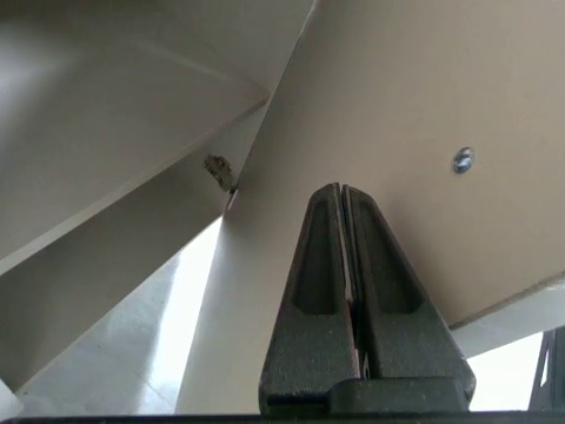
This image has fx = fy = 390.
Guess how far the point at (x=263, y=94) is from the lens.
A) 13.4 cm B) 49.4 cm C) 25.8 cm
B
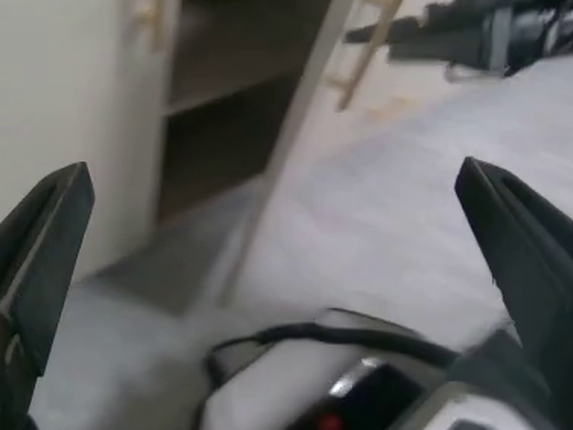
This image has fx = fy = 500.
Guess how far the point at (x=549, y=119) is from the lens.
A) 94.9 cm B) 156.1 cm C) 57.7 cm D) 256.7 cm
B
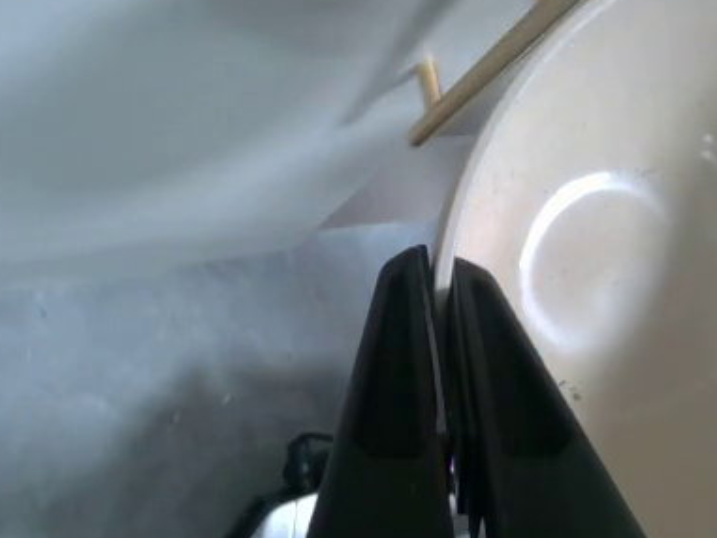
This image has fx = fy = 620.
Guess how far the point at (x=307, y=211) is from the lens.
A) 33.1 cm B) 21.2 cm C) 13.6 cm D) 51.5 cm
D
